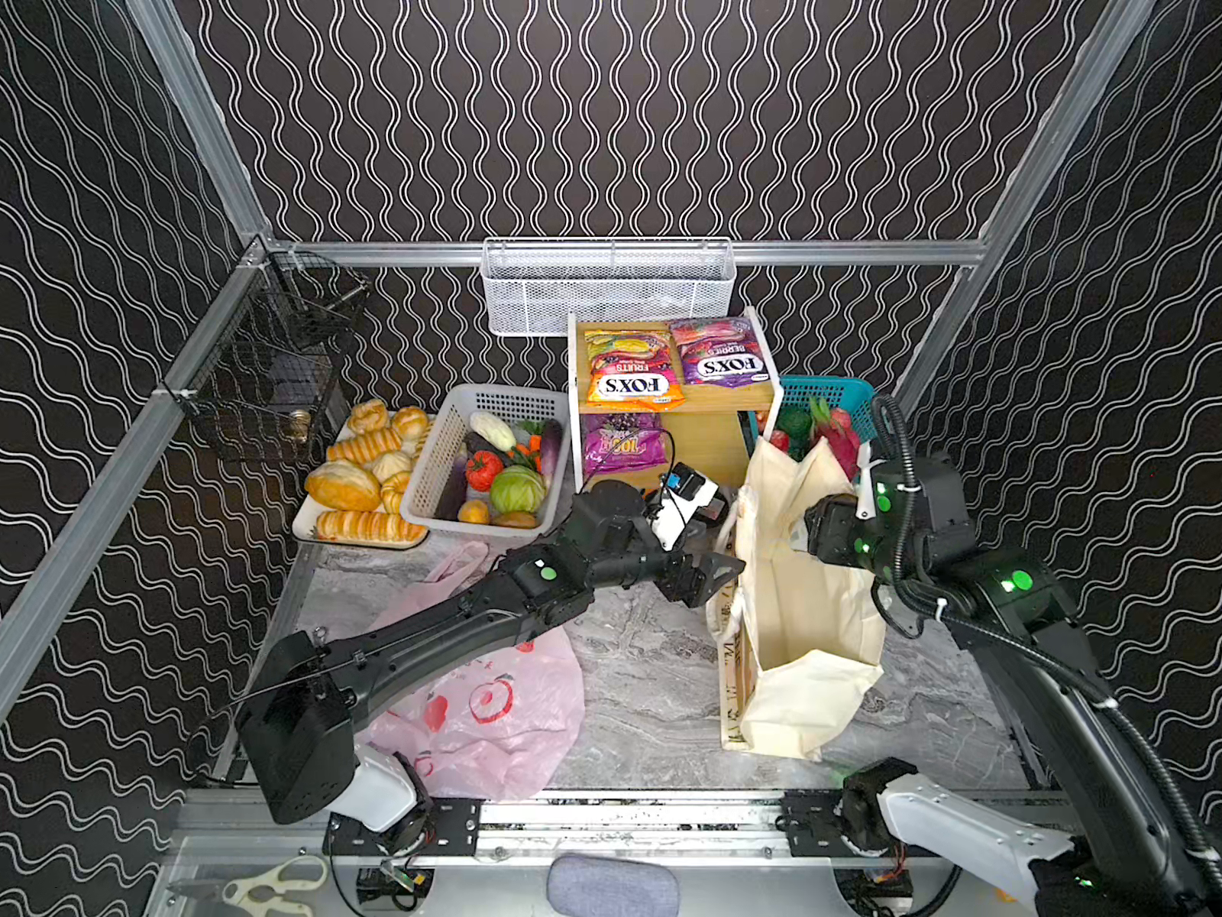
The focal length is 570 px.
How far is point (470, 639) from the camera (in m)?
0.497
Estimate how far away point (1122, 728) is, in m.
0.399
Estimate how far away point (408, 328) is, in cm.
109.3
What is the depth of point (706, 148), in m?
0.859
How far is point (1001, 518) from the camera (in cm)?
91.4
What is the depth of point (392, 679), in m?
0.450
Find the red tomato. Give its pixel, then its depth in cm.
(482, 467), 106.3 cm
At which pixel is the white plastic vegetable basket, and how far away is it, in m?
(490, 460), 1.071 m
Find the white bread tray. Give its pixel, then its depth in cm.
(306, 525), 105.2 cm
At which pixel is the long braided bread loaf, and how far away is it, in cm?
(334, 524), 103.3 cm
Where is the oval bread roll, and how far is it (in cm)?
(343, 485), 106.2 cm
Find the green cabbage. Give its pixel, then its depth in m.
(518, 489), 1.006 m
